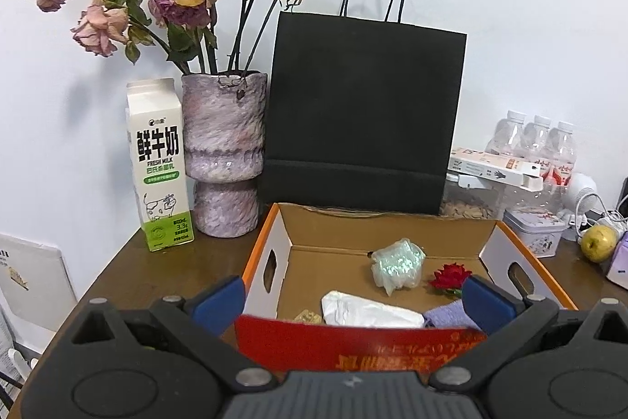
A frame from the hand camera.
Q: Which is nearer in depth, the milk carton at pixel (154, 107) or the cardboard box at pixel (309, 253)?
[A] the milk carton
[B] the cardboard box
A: [A] the milk carton
